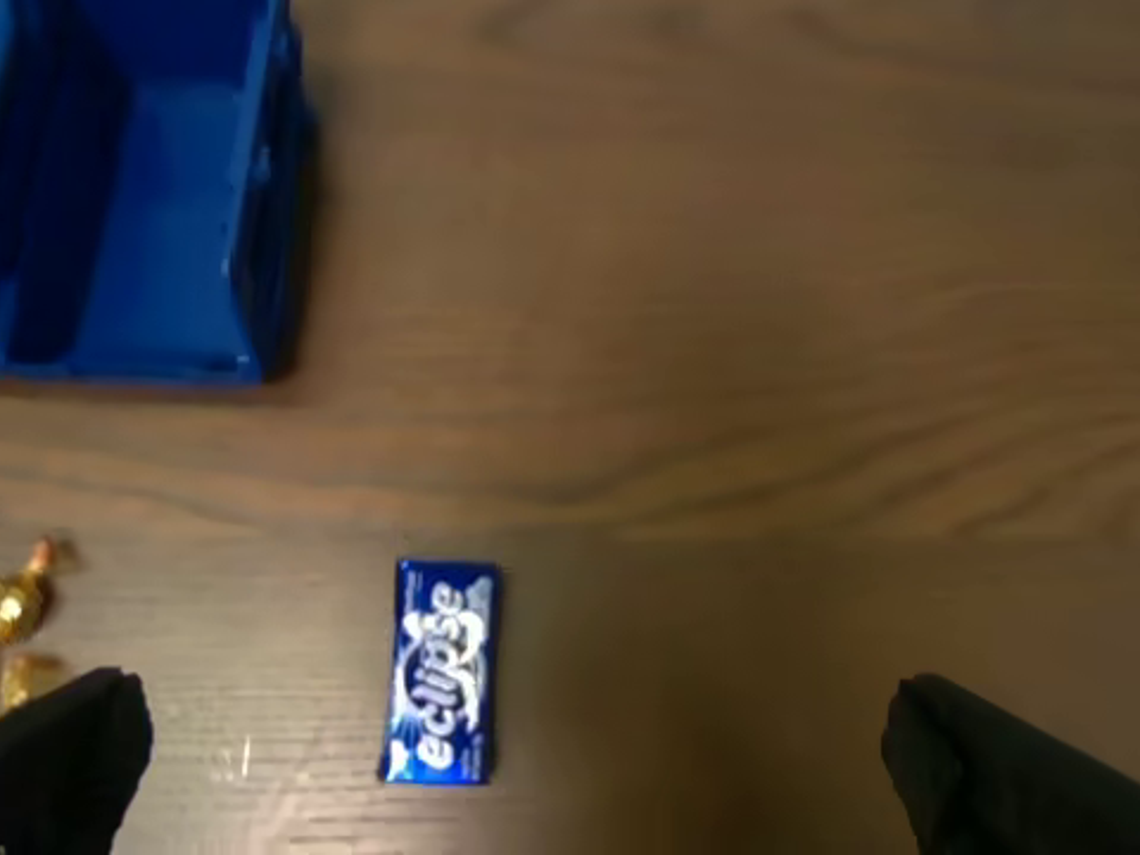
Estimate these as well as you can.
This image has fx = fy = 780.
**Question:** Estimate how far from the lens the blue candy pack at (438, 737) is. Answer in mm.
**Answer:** 266mm.

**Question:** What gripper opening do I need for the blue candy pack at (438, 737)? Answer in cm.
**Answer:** 3.4cm.

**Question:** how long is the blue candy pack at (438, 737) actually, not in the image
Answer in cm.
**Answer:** 7.6cm.

